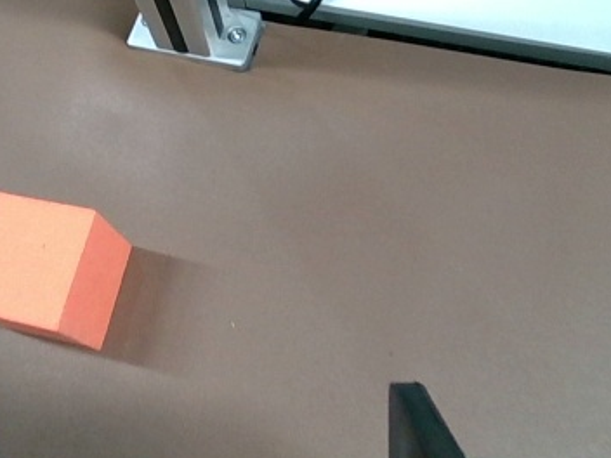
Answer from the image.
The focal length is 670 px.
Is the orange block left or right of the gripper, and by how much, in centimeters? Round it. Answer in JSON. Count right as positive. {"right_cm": -8}
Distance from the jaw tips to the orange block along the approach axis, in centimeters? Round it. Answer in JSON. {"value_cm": 15}
